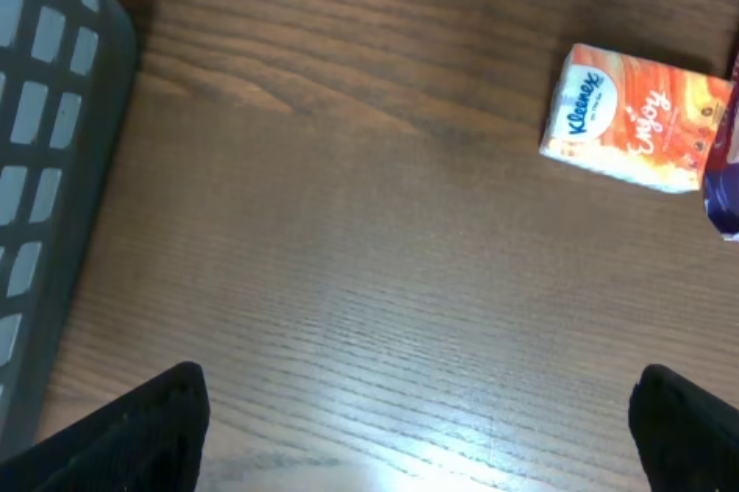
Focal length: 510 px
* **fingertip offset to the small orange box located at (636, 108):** 4.0 inches to the right, 0.6 inches up and 6.2 inches forward.
